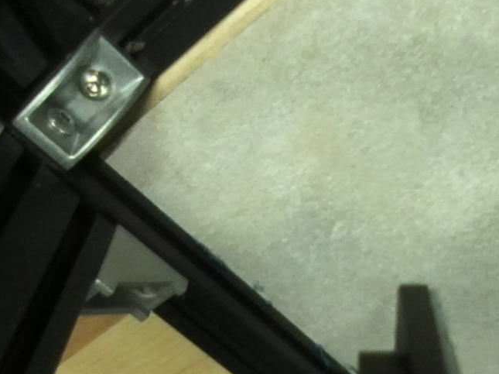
[INFO] length (the metal bracket near (87, 97)): 0.034 m.
